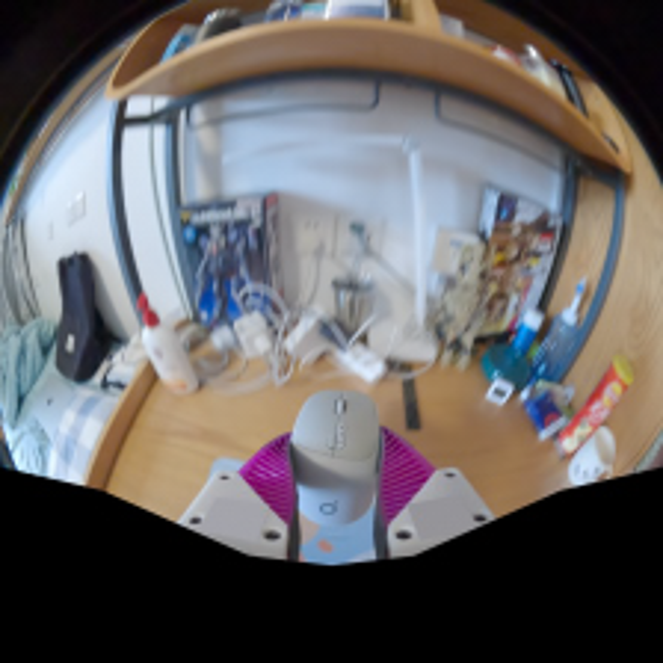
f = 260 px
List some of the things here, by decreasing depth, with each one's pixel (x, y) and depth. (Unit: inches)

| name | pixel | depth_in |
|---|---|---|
| white cable | [309, 356] | 19.2 |
| white cable | [205, 368] | 18.8 |
| white cable | [276, 353] | 18.7 |
| white cable | [261, 380] | 18.3 |
| white power strip | [356, 359] | 18.0 |
| teal bottle | [507, 362] | 17.9 |
| blue model kit box | [232, 244] | 17.4 |
| white bottle | [161, 344] | 13.9 |

